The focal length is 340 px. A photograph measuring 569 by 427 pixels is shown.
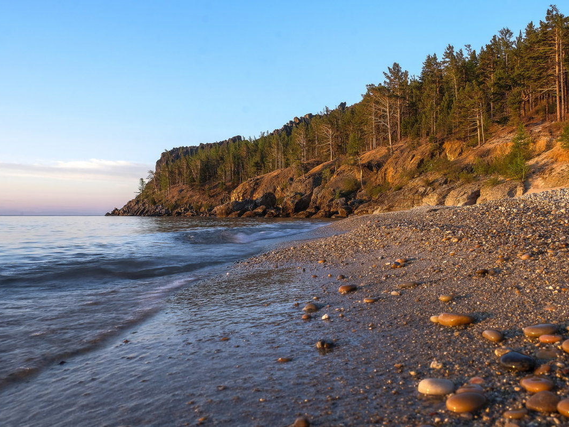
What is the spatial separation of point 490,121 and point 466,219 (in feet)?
132

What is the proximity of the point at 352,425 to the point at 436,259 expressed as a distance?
611 cm

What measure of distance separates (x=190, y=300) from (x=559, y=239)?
8283mm

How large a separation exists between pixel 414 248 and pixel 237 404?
7633 mm

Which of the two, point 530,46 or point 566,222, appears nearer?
point 566,222

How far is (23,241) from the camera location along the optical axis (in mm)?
23929

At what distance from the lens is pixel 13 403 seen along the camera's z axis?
362 cm

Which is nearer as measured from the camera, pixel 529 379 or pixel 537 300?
pixel 529 379

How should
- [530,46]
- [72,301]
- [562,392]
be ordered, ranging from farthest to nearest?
[530,46] → [72,301] → [562,392]

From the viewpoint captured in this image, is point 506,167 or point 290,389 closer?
point 290,389

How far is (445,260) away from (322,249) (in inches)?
217

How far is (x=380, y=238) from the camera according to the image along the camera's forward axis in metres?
12.2

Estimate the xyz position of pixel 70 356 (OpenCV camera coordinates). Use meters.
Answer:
(-2.99, 2.01, 4.82)

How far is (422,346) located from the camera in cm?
374

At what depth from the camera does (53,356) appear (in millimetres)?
4829

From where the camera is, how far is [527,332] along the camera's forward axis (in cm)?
361

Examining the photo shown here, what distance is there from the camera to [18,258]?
48.9ft

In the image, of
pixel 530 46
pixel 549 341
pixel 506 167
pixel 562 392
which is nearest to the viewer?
pixel 562 392

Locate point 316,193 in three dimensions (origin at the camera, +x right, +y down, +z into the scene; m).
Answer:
(5.85, -3.56, 60.30)

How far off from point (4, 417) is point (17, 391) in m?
0.61

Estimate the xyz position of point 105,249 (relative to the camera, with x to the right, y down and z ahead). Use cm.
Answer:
(-934, 189, 1791)

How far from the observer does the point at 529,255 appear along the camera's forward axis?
6.50 m

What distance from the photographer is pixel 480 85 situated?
52821 millimetres
